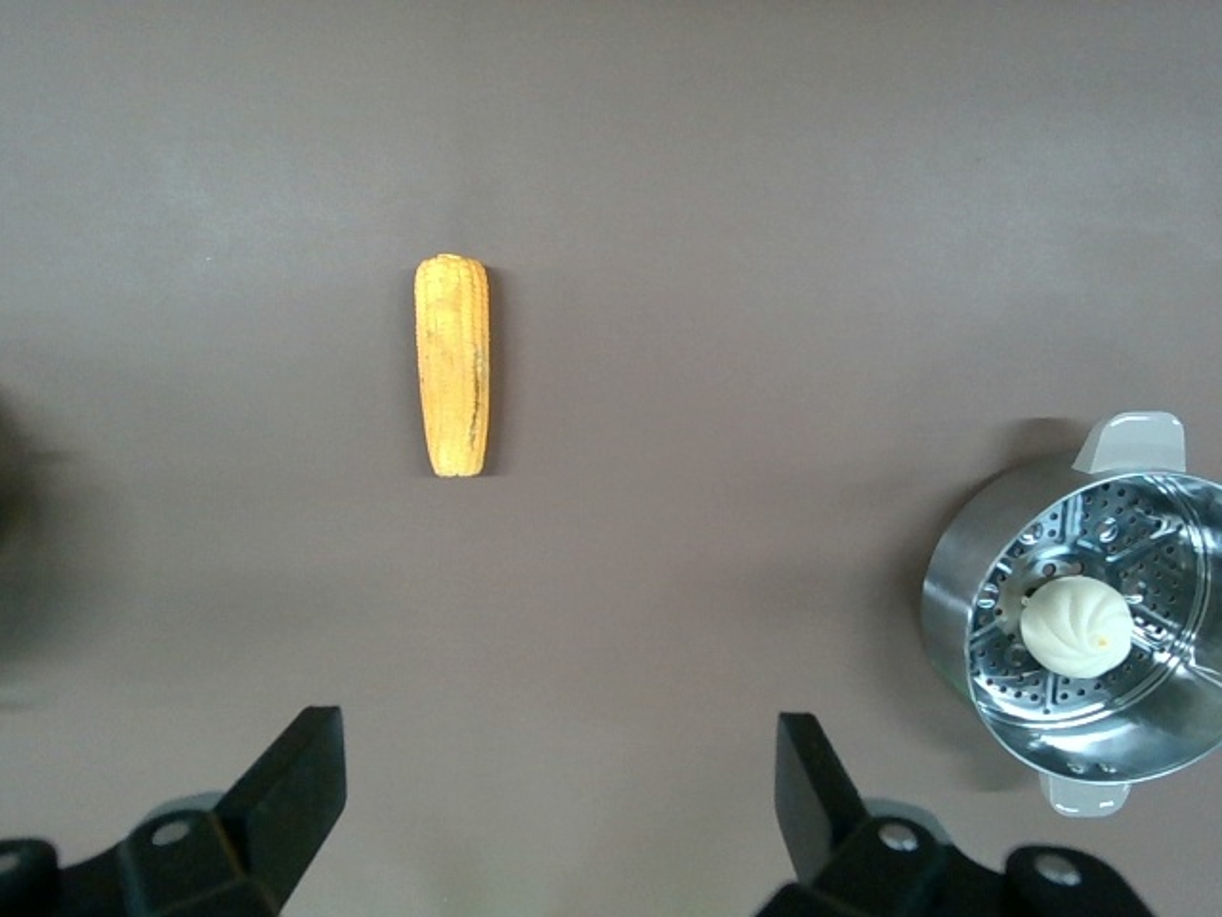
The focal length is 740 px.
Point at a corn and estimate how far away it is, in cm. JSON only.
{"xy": [451, 281], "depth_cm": 49.5}
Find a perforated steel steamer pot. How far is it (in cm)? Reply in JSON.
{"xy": [1117, 516], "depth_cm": 56.5}
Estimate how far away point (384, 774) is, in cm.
61.0
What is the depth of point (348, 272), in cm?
53.2
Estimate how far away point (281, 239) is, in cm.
52.7
